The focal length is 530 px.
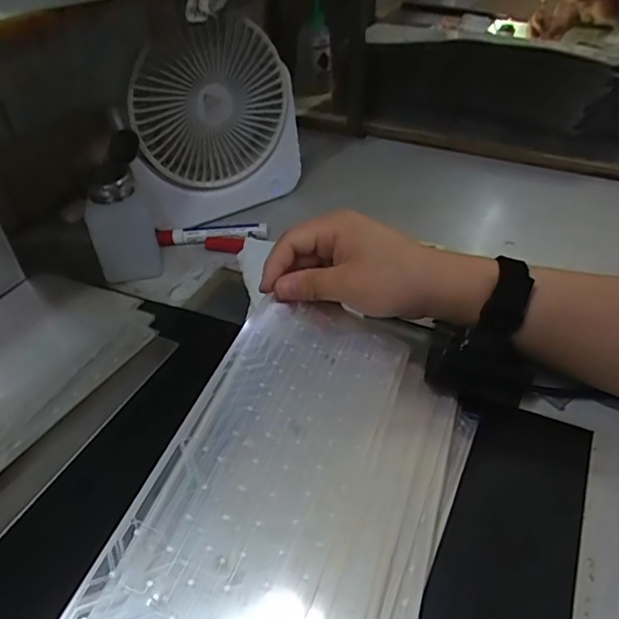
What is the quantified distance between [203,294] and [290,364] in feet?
0.557

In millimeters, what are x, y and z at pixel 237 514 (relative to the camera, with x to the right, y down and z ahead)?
(-41, 119, 303)

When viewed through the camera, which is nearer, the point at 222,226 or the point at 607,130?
the point at 222,226

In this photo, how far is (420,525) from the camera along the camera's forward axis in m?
0.308

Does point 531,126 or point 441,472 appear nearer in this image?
point 441,472

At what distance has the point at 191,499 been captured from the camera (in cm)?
30.2

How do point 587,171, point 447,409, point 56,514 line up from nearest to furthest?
1. point 447,409
2. point 56,514
3. point 587,171

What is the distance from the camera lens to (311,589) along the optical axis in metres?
0.280

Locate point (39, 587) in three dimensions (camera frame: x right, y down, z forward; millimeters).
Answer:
(-269, 278, 527)

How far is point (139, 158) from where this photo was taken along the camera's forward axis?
0.525 meters

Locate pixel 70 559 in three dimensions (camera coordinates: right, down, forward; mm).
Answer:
(-247, 259, 545)

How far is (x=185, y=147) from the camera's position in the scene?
55.2 centimetres

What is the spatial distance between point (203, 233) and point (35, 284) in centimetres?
16.7

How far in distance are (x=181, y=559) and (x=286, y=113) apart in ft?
1.488

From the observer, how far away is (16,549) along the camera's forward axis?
526 millimetres

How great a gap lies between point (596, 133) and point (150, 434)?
0.675 meters

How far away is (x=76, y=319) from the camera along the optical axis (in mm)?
444

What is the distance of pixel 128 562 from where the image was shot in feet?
0.906

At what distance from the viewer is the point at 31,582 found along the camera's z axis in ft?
1.720

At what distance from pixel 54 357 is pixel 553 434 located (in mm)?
373

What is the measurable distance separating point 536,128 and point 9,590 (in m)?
0.812

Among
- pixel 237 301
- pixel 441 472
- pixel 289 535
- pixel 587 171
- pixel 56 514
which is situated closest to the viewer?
pixel 289 535

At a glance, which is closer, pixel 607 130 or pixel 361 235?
pixel 361 235
